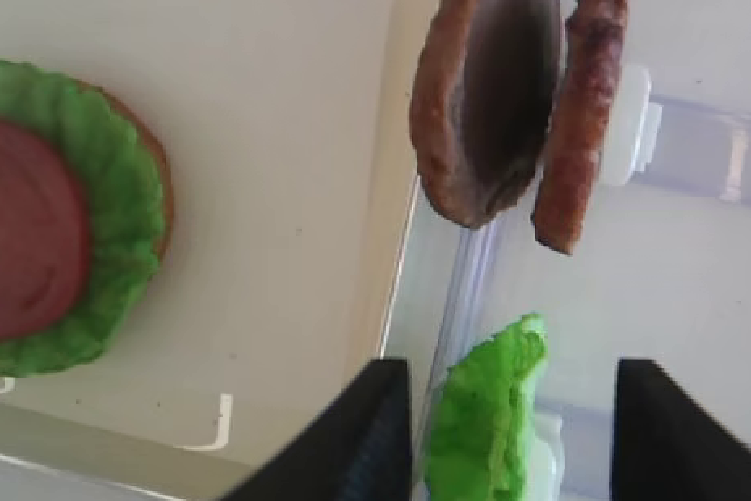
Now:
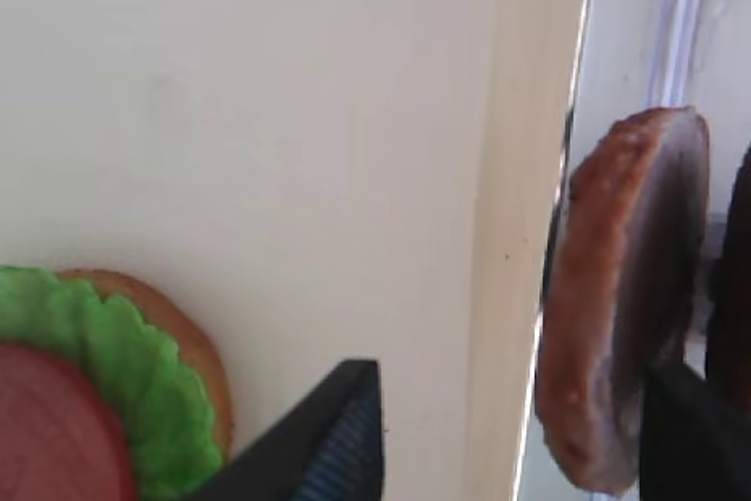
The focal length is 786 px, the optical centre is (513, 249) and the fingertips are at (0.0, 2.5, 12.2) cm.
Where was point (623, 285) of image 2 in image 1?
[472, 40]
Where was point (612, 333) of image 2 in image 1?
[463, 69]
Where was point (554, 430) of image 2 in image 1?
[422, 147]
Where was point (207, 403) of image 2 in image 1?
[157, 181]
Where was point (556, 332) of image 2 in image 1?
[427, 68]
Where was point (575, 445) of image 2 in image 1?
[436, 158]
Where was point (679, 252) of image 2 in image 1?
[529, 74]
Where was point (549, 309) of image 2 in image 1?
[423, 55]
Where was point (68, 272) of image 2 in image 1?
[51, 72]
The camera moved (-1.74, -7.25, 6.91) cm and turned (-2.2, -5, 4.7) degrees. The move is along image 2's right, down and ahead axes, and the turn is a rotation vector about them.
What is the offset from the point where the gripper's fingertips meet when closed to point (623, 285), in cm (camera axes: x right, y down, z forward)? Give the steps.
In image 1: (472, 40)
Lens distortion: small
Corrected for the turn = (472, 40) rotated by (2.2, 5, -4.7) degrees = (522, 9)
Parallax in y = 9 - 285 = -276 px
Pixels from centre = 9 - 249 = -240 px
Depth = (focal length · move down - pixels from centre · move ahead) / parallax = (786 · (-7.25) - (-240) · 6.91) / (-276) = (-5698.5 - (-1658.4)) / (-276) = -4040.1 / (-276) = 14.6 cm
Right of the camera = (x - centre x) · depth / focal length = (623 - 513) · 14.6 / 786 = 2.0 cm
Down from the camera = (y - centre y) · depth / focal length = (285 - 249) · 14.6 / 786 = 0.7 cm
From the fingertips = (right, down, depth) - fingertips = (2.0, 0.7, 14.6) - (0.0, 2.5, 12.2) = (2.0, -1.8, 2.4) cm
Between the fingers? no
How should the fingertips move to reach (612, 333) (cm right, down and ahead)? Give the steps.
In image 1: (463, 69)
Lens distortion: small
Corrected for the turn = (463, 69) rotated by (2.2, 5, -4.7) degrees = (516, 39)
Parallax in y = 39 - 333 = -294 px
Pixels from centre = 39 - 249 = -210 px
Depth = (focal length · move down - pixels from centre · move ahead) / parallax = (786 · (-7.25) - (-210) · 6.91) / (-294) = (-5698.5 - (-1451.1)) / (-294) = -4247.4 / (-294) = 14.4 cm
Right of the camera = (x - centre x) · depth / focal length = (612 - 513) · 14.4 / 786 = 1.8 cm
Down from the camera = (y - centre y) · depth / focal length = (333 - 249) · 14.4 / 786 = 1.5 cm
From the fingertips = (right, down, depth) - fingertips = (1.8, 1.5, 14.4) - (0.0, 2.5, 12.2) = (1.8, -1.0, 2.2) cm
Between the fingers? no
